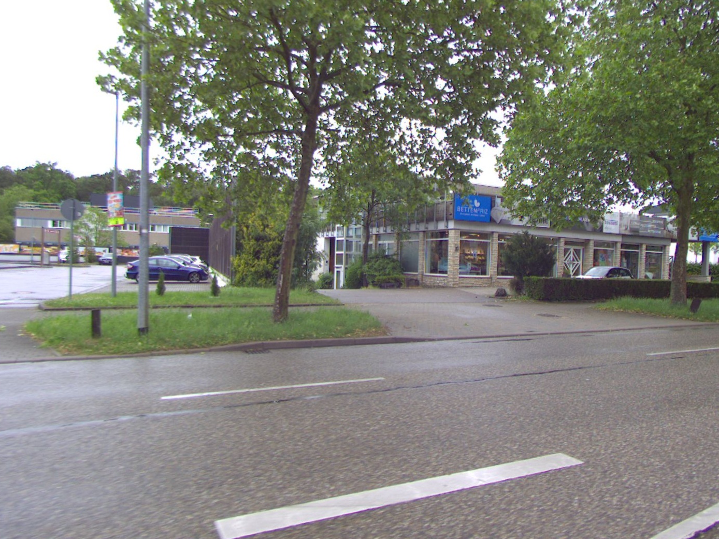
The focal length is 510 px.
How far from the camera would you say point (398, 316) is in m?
14.5

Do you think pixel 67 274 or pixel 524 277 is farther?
pixel 524 277

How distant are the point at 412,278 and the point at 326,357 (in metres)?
21.8

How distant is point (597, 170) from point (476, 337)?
322 inches

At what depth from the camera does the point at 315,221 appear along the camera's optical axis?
21057 mm

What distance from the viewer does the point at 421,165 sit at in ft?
41.8

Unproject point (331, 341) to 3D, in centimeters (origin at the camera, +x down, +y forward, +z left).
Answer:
(144, 1059, 58)

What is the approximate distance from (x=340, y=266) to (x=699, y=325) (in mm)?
26393

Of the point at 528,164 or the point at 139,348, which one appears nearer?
the point at 139,348

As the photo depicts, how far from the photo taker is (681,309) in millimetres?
18000

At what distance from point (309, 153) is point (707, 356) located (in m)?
9.09

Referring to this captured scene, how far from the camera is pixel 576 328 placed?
44.6 ft

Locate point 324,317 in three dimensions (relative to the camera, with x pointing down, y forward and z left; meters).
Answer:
(1.08, 11.96, 0.82)

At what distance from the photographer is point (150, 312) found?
11.0 m

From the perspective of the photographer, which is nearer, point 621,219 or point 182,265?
point 182,265

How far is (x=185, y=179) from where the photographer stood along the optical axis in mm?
14568

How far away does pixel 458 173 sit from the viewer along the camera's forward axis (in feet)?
40.7

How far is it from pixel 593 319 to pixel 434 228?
21680 millimetres

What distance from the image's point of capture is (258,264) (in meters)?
21.6

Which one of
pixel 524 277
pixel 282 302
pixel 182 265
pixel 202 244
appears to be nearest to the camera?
pixel 282 302

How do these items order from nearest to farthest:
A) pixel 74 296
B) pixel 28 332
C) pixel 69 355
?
pixel 69 355 → pixel 28 332 → pixel 74 296

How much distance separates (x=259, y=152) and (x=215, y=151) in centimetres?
223

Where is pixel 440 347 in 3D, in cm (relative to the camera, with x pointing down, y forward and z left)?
(144, 980, -156)
